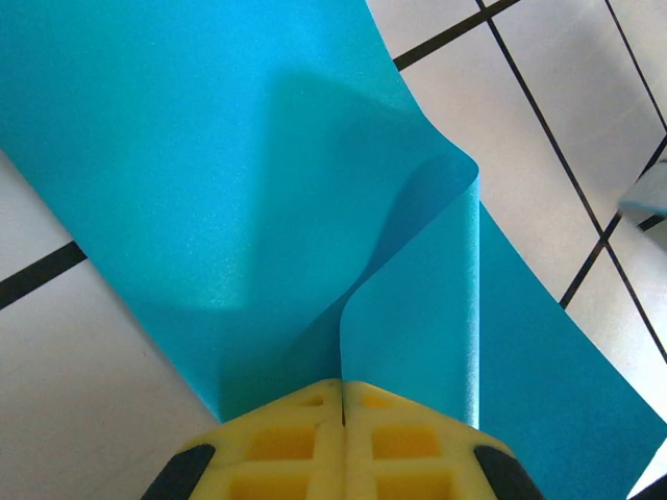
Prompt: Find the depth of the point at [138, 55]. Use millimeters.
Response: Around 85 millimeters.

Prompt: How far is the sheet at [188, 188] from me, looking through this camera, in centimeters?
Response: Roughly 8.6 centimeters.

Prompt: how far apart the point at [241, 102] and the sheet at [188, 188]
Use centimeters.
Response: 2.5 centimeters

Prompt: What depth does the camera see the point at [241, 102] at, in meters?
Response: The depth is 0.095 meters.

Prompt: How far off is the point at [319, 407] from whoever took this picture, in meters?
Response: 0.077 meters.

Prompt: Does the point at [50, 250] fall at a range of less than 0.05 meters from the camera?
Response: No.

